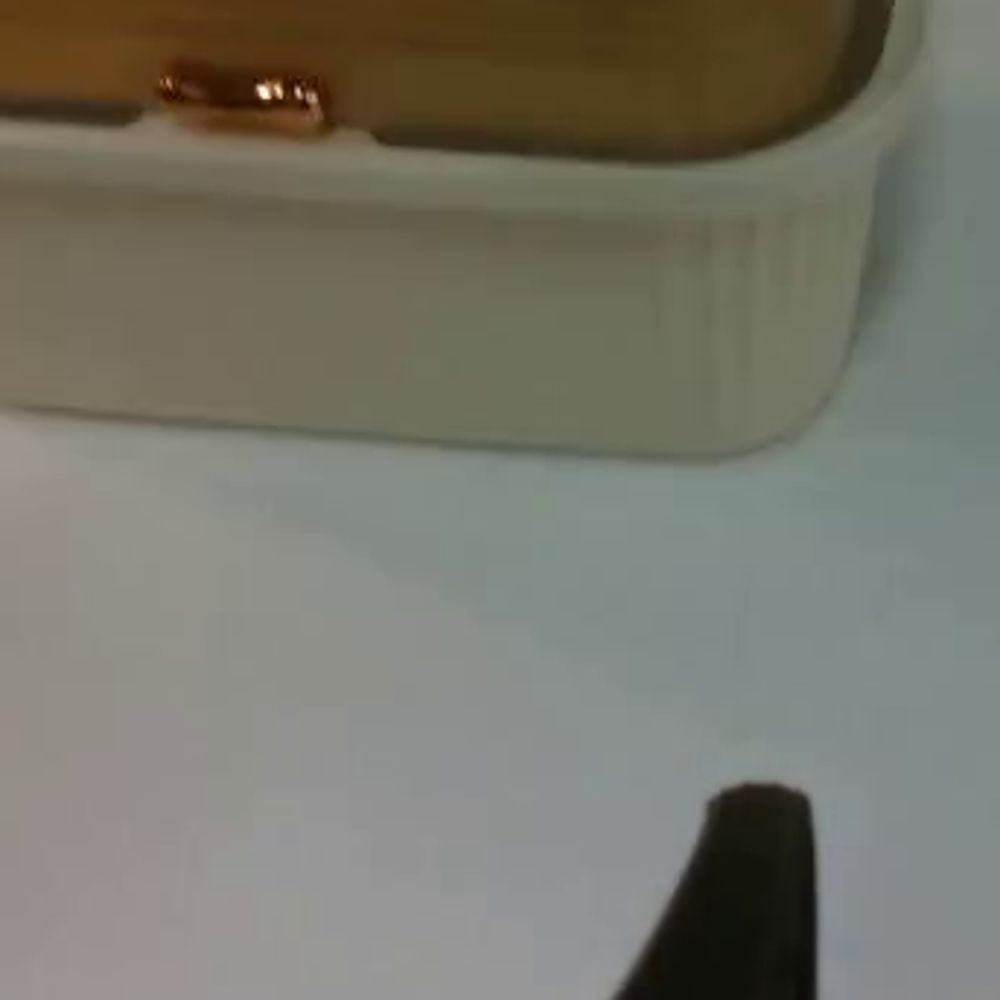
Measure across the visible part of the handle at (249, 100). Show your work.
True span ≈ 4.1 cm
Edge pixels: (155, 90), (326, 109)
Apparent span = sqrt((326 - 155)^2 + (109 - 90)^2) = 172 px
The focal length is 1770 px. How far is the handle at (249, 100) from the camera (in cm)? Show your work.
Depth = focal length * true span / apparent span = 1770 * 4.1 / 172 = 42.2 cm
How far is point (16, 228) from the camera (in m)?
0.48
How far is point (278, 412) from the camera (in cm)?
55.0
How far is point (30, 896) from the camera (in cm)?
45.7
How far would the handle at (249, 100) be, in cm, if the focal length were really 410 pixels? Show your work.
Depth = focal length * true span / apparent span = 410 * 4.1 / 172 = 9.8 cm
